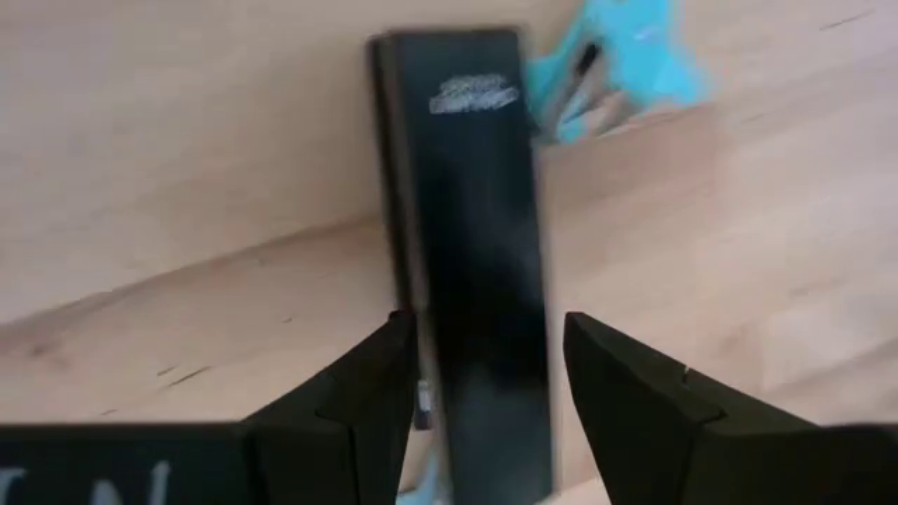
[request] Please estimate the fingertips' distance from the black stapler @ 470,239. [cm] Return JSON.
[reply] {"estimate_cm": 2.6}
